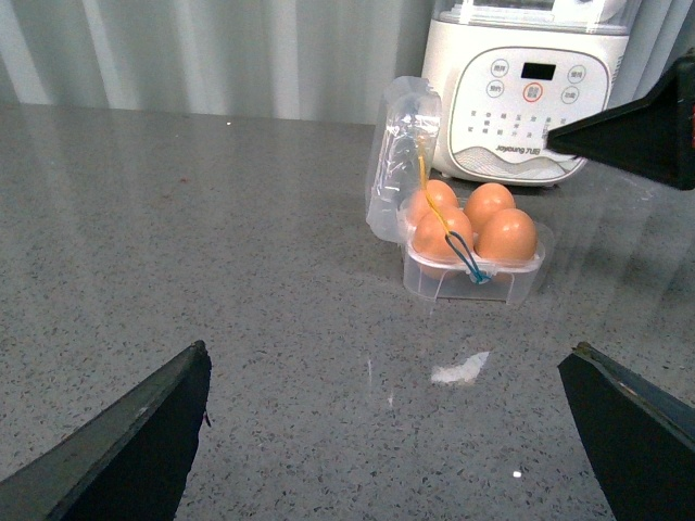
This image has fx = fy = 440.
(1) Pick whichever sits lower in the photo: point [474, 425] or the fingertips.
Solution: Point [474, 425] is lower in the photo.
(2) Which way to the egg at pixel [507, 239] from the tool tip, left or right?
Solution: Right, that's it.
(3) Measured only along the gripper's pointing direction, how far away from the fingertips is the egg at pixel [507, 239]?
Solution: Around 19.2 centimetres to go.
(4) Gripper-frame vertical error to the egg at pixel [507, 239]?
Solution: Shift 6.4 centimetres down.
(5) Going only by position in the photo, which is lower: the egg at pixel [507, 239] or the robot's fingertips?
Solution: In the photo, the robot's fingertips appear lower than the egg at pixel [507, 239].
